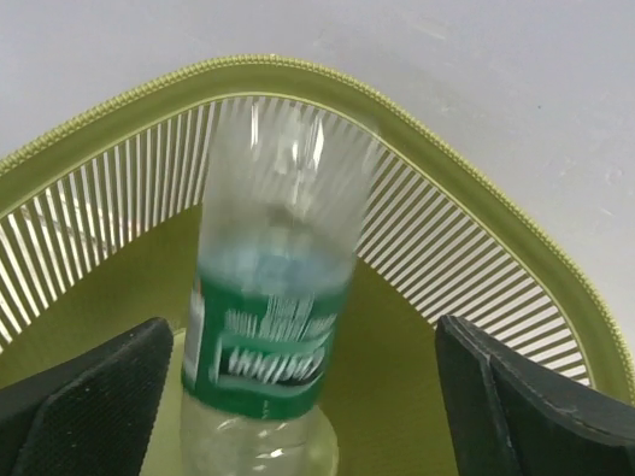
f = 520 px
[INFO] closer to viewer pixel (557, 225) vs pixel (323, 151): pixel (323, 151)
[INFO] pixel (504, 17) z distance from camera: 10 inches
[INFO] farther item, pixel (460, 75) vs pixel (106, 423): pixel (460, 75)
